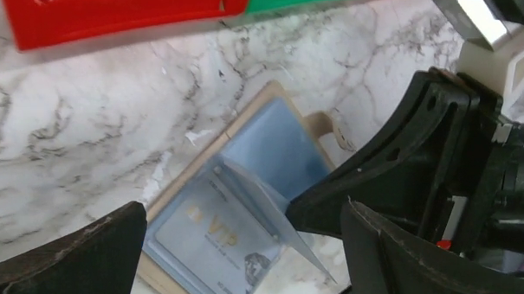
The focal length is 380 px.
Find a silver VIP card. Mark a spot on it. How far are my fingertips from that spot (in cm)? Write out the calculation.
Where the fingertips would meet: pixel (244, 210), depth ≈ 14.9 cm
Silver VIP card: pixel (214, 236), depth ≈ 25.6 cm
Forward = object depth − fingertip depth = 25.6 − 14.9 = 10.7 cm
Right of the fingertips ≈ -2.6 cm
Down from the fingertips ≈ 3.2 cm
Straight-line distance = √(forward² + right² + down²) = √(10.7² + (-2.6)² + 3.2²) = 11.5 cm
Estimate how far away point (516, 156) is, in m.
0.191
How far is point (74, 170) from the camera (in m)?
0.202
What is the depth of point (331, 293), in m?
0.328
